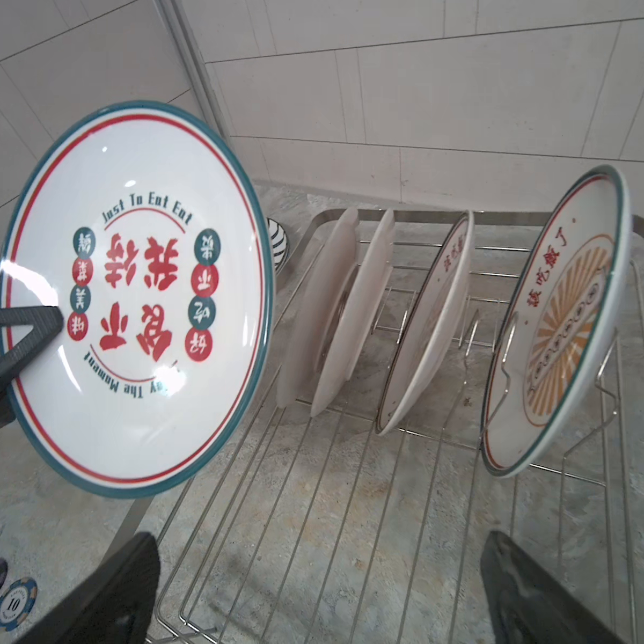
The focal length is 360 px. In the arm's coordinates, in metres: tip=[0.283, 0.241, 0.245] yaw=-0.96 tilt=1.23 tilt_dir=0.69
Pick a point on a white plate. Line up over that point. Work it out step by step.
White plate: pixel (137, 291)
Going straight down, the gripper lands: below the picture
Offset right in the picture ≈ -0.102 m
Offset up in the picture ≈ 0.141 m
Picture right, in the arm's axes = (cos(yaw), sin(yaw)) = (cos(-0.96), sin(-0.96)) = (0.574, -0.819)
Picture up, in the arm's axes = (-sin(yaw), cos(yaw)) = (0.819, 0.574)
Move = offset right × picture right + offset up × picture up = -0.102 × (0.574, -0.819) + 0.141 × (0.819, 0.574) = (0.057, 0.164) m
Target = tip + move = (0.283, 0.241) + (0.057, 0.164) = (0.340, 0.405) m
Length of the move = √(0.057² + 0.164²) = 0.174 m
Lined up before moving (within 0.02 m)? 0.174 ≥ 0.02, so no
